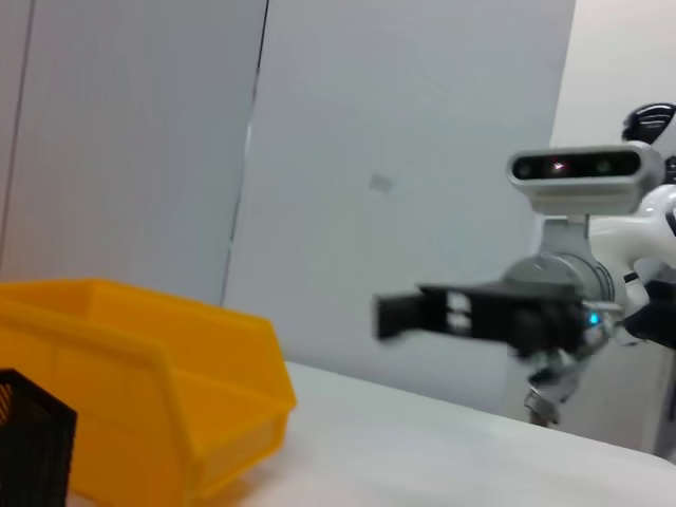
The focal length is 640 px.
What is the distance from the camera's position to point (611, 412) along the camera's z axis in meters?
2.218

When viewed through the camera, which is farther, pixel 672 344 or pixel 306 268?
pixel 672 344

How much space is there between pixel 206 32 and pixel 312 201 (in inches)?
10.01

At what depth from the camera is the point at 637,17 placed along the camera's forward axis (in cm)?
234.5

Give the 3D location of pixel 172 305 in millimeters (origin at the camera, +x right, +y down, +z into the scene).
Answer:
(-133, 41, 540)

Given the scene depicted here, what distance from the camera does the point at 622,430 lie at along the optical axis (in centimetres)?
220.8

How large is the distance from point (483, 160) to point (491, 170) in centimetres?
1.7

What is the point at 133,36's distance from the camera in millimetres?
637

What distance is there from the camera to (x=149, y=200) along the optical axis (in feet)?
2.318

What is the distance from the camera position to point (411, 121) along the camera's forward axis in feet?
2.784

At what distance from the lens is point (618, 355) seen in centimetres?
221.0

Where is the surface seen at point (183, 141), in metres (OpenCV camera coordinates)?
(-0.171, -0.134, 0.747)

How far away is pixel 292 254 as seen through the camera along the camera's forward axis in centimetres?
89.2

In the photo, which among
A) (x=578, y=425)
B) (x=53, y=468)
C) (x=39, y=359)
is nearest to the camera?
(x=53, y=468)

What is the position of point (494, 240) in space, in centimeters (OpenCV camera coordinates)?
(21.1, -2.1, 83.3)

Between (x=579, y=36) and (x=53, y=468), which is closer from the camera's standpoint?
(x=53, y=468)

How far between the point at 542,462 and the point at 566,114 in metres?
2.023

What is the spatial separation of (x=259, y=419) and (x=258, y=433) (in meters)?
0.010

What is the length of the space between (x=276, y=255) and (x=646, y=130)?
5.016 ft

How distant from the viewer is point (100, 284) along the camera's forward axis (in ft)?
1.868

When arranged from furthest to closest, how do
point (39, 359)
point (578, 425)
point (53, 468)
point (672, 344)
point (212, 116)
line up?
point (578, 425), point (672, 344), point (212, 116), point (39, 359), point (53, 468)

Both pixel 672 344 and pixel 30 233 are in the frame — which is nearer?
pixel 30 233

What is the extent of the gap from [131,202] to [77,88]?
13.7 centimetres
